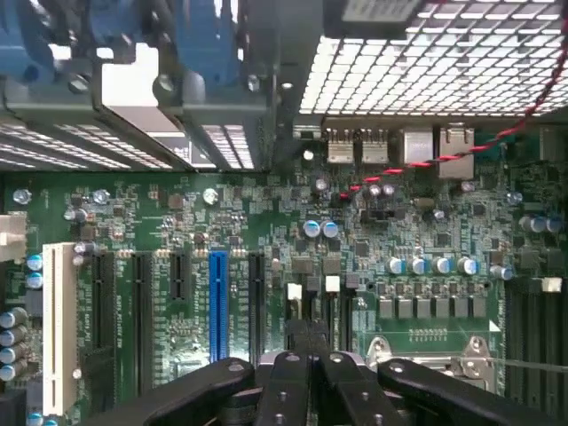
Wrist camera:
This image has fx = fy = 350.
Prompt: Depth reading at the motherboard at <265, 232>, in millimeters? Number only.
Response: 192

Prompt: Find the depth of point <85, 153>. Measure in millimeters. Number only.
Response: 136

Prompt: Depth estimate for point <477, 201>, please. Measure in millimeters. Number only.
Response: 197

